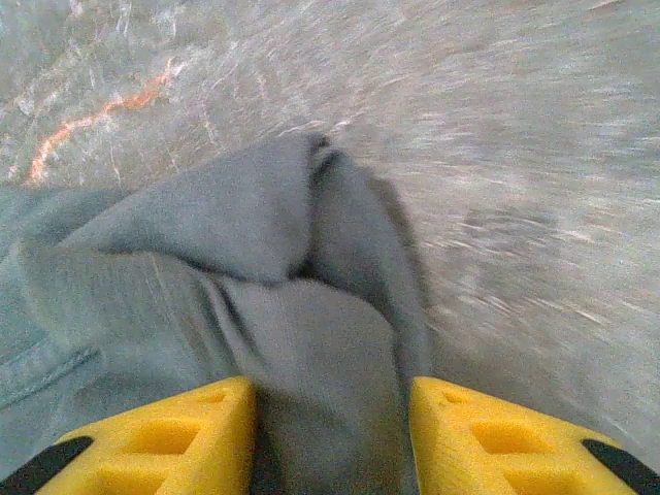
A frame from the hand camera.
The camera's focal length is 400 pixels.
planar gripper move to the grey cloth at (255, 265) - Left 2.0 centimetres and up 2.3 centimetres
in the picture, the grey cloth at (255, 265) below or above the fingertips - Above
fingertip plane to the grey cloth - 2.1 centimetres
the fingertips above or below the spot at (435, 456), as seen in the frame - Above
